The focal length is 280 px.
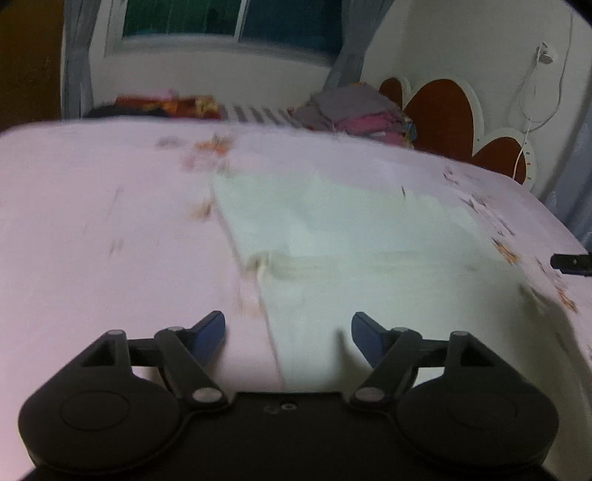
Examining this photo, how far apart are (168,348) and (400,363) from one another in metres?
0.077

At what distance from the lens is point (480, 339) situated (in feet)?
0.706

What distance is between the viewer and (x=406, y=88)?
5.159ft

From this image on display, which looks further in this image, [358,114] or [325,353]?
[358,114]

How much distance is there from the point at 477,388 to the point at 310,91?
2129 mm

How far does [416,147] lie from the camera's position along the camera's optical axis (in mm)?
1565

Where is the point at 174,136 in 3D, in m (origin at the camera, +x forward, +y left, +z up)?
(0.392, 0.188, 0.187)

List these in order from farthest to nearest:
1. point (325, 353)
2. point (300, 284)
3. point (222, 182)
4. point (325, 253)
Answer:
1. point (222, 182)
2. point (325, 253)
3. point (300, 284)
4. point (325, 353)

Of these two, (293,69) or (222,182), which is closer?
(222,182)

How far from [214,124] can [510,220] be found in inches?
27.67

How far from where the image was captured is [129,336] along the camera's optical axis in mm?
152

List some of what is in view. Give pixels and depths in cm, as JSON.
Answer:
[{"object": "bed", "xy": [92, 222], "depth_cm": 21.8}]

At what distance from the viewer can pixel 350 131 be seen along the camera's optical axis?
137.7cm

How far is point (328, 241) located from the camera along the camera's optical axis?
27.5 centimetres

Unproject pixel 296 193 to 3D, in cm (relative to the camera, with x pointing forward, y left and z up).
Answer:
(33.5, -0.8, 7.2)

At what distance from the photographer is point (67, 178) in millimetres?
255

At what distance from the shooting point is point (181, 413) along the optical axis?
52mm

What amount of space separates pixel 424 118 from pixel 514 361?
170.7cm
